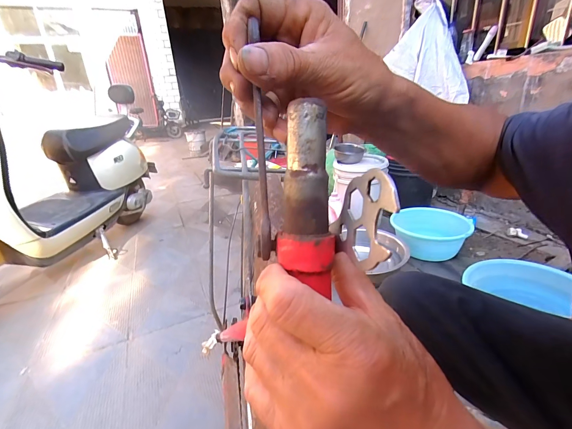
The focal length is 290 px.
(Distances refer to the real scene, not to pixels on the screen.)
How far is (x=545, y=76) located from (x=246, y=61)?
1.590 metres

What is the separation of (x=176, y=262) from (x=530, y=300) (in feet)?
4.916

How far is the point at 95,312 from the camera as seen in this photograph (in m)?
1.149

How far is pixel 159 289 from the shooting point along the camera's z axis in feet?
4.299

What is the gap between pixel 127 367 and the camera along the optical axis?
92.3cm

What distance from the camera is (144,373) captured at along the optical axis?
90.3 centimetres

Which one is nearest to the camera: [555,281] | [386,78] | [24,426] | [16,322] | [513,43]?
[386,78]

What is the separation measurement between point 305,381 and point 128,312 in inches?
49.13

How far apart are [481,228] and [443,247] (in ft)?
1.326

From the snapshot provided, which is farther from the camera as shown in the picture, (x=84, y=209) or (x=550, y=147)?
(x=84, y=209)

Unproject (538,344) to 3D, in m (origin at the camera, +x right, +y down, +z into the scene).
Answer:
(0.309, 0.159, 0.356)

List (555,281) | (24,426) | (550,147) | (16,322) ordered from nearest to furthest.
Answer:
1. (550,147)
2. (24,426)
3. (555,281)
4. (16,322)

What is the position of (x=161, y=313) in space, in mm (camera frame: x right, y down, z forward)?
(-491, 391, 1145)

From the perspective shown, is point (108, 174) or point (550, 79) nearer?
point (550, 79)

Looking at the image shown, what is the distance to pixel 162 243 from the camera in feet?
5.531

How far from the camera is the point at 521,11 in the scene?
141.6cm

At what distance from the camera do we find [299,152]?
0.149 meters

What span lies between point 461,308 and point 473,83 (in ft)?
5.257

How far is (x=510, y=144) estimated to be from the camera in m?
0.296

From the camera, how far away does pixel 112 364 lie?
0.934 meters

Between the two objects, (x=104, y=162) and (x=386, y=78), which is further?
(x=104, y=162)

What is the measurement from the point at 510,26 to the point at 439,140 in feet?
5.477

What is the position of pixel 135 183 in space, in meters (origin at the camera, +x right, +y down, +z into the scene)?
(-0.932, -0.193, 1.791)
